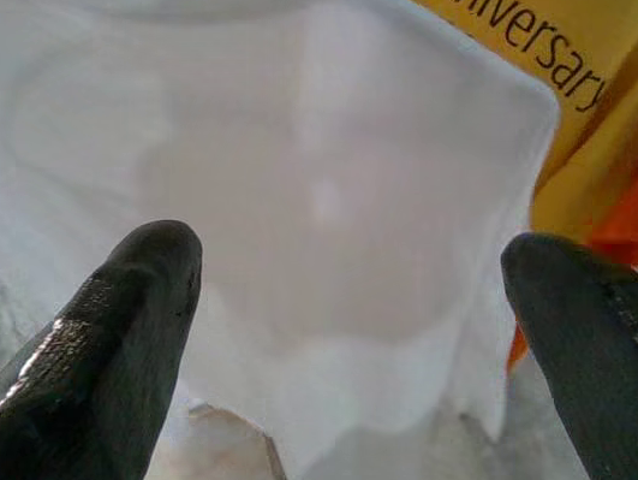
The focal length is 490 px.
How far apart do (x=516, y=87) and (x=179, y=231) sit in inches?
6.11

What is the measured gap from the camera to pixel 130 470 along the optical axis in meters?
0.07

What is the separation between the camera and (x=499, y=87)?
0.19 m

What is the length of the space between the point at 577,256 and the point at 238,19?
14.2 centimetres

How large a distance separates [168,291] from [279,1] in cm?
12.3

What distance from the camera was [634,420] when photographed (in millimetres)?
67

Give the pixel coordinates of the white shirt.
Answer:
[299,176]

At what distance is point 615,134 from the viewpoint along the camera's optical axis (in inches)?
11.89

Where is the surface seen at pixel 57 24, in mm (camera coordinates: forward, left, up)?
(183, 99, 81)

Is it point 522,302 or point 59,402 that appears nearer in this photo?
point 59,402

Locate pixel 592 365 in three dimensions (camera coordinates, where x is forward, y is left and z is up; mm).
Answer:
(72, -40, -18)

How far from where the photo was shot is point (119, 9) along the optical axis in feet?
0.55

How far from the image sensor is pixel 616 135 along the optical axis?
30.2 cm

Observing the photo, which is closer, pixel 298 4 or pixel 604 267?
pixel 604 267

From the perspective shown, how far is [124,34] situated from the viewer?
18.2 cm

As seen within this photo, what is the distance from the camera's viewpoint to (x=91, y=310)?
0.215ft

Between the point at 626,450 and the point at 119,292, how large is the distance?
0.241 feet
